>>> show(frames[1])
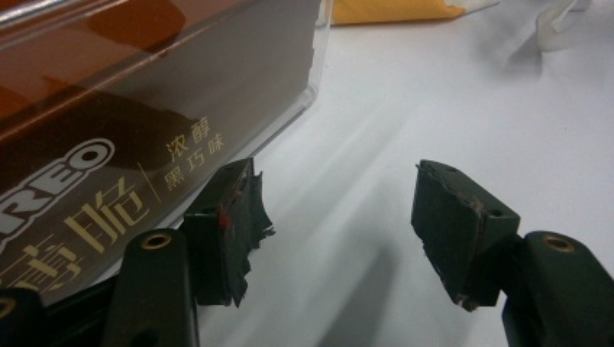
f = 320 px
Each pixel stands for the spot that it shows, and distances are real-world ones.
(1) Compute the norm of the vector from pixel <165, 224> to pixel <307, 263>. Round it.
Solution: 5 centimetres
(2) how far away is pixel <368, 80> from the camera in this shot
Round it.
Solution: 17 centimetres
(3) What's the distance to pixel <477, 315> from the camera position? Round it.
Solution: 11 centimetres
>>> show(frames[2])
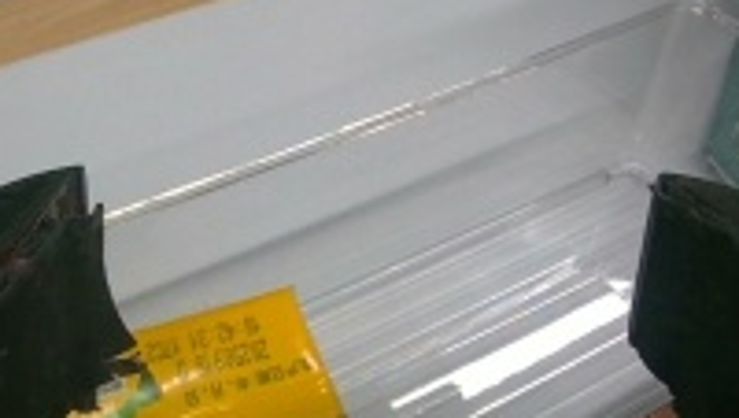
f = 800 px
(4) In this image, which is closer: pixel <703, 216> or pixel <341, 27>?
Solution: pixel <703, 216>
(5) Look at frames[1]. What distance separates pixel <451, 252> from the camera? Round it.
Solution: 8 centimetres
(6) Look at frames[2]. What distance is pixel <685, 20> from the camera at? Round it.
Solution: 28 centimetres
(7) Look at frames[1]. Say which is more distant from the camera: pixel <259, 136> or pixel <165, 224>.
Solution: pixel <259, 136>
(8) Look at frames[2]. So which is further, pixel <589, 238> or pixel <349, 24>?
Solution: pixel <349, 24>
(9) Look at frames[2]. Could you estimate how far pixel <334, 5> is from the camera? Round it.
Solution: 40 centimetres
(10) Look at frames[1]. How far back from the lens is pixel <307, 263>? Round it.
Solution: 11 centimetres
